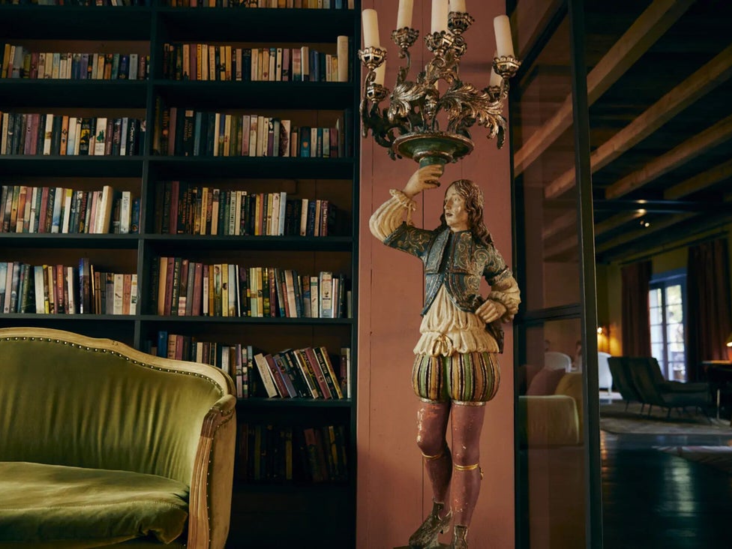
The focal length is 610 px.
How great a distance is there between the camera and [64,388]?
238 centimetres

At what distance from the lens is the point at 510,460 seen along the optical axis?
2567 millimetres

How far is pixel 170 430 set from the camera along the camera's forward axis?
90.7 inches

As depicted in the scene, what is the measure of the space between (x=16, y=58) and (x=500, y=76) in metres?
2.23

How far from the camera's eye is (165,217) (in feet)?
9.00

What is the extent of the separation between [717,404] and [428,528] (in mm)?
7408

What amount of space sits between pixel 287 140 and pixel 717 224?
8.79 metres

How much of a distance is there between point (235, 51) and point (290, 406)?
5.42 ft

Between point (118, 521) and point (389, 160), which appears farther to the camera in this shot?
point (389, 160)

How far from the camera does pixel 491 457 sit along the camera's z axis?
8.42ft

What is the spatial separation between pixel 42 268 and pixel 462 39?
80.4 inches

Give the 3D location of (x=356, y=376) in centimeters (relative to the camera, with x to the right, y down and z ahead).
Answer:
(-4, 44, 262)

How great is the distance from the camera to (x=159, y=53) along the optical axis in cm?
280

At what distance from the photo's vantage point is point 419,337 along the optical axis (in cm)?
264

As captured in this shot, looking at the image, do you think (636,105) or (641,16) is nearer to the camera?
(641,16)

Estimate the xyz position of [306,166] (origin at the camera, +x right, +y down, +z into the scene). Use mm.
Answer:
(-273, -493, 2797)

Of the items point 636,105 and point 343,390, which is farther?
point 636,105

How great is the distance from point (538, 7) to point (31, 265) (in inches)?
101

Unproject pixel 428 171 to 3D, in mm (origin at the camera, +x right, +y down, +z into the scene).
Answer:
(205, -337, 1993)

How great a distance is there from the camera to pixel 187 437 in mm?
2224

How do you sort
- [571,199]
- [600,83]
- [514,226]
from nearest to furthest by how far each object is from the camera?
[571,199] → [514,226] → [600,83]

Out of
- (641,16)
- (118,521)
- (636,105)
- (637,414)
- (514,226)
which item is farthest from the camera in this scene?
(637,414)

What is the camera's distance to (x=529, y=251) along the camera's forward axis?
8.43 feet
